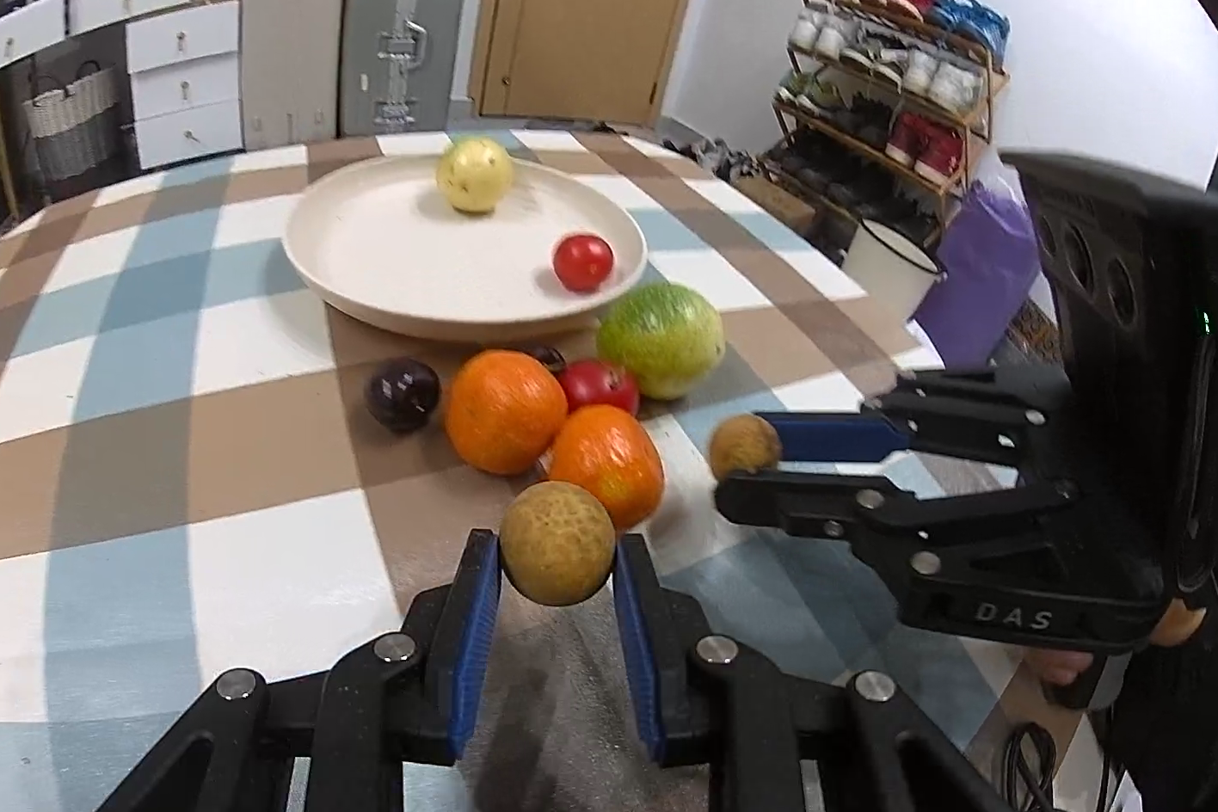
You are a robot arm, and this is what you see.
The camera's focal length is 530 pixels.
Operator: Keeping the big green fruit @ column 658, row 338 where it is, which way must the yellow fruit @ column 475, row 176 be moved to reach it, right or left? Answer in JSON.
Robot: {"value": "right"}
Operator: Horizontally in the photo, is the path from the big green fruit @ column 658, row 338 to the cream plate @ column 364, row 249 to the right or to the left? Answer in JSON.
Robot: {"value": "left"}
Operator: in this photo, which way does the shoe rack @ column 895, row 85 have to slide to end up at the dark plum: right or left? Answer in JSON.
Robot: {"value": "left"}
Operator: relative to the shoe rack @ column 895, row 85, is the small round brown fruit @ column 557, row 544 left or right in the picture? Answer in JSON.
Robot: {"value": "left"}
Operator: Is the dark plum at a smaller or larger distance from the camera than the yellow fruit @ column 475, row 176? Say closer or farther. Answer in JSON.
Robot: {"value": "closer"}
Operator: Would getting the red tomato @ column 599, row 385 to the shoe rack @ column 895, row 85 involve moving it closer to the camera or farther from the camera? Answer in JSON.
Robot: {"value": "farther"}
